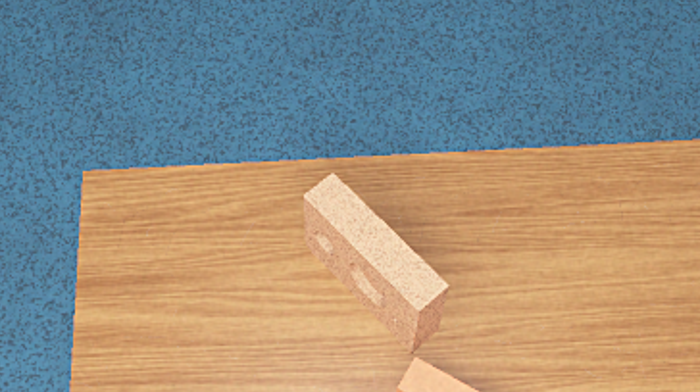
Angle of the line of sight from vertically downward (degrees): 29
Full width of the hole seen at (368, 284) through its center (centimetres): 4
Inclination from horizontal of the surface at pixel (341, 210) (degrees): 0
